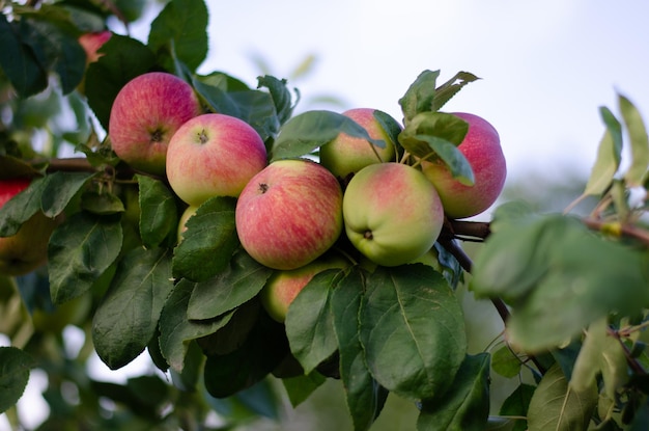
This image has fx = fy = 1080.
gripper opening for the red apple at column 289, row 214 = 6.5cm
the red apple at column 289, row 214 depth estimate = 68.0cm
the green leaf at column 410, row 333 - width = 6.3cm
